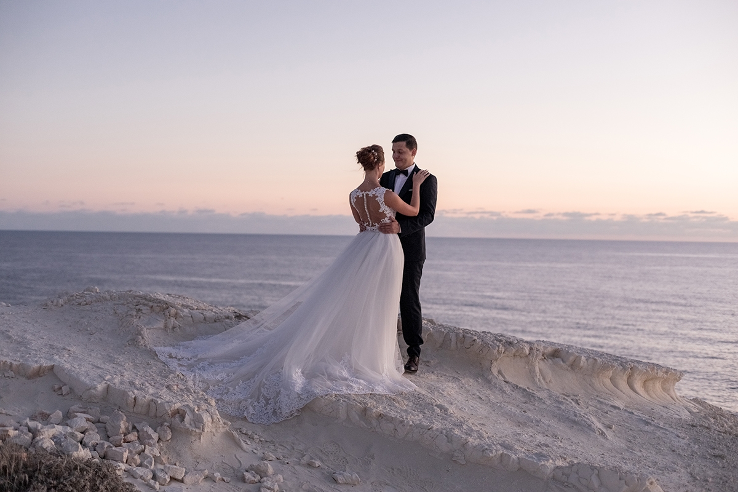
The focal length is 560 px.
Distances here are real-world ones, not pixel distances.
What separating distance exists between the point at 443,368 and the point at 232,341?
9.19 ft

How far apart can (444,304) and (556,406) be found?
28.0 m

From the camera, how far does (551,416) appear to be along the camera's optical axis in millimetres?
6590

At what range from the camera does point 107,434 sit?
4.34 meters

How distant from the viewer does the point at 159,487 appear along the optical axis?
3.82 meters

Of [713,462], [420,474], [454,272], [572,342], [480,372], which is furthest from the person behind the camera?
[454,272]

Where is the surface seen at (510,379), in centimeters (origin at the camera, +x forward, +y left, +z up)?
(756, -191, -181)

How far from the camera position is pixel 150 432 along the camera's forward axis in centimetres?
439

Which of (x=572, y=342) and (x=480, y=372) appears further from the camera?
(x=572, y=342)

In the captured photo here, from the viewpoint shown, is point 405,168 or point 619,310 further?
point 619,310

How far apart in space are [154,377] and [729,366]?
1721cm

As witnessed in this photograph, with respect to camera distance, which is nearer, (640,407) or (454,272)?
(640,407)

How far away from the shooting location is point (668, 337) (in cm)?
2366

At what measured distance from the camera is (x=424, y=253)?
693 cm

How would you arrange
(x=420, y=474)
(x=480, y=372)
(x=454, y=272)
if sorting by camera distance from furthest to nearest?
(x=454, y=272)
(x=480, y=372)
(x=420, y=474)

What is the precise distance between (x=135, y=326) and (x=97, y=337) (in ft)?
1.44

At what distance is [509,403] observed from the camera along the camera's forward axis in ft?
22.3

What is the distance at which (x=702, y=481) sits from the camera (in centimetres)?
561

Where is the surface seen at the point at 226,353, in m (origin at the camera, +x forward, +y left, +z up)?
(6.30, 1.61, -1.21)

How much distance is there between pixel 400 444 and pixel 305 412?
95cm

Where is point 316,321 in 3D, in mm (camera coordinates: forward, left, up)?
(6055, 568, -821)

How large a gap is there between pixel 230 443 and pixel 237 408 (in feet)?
2.18

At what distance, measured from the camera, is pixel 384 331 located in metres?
6.21
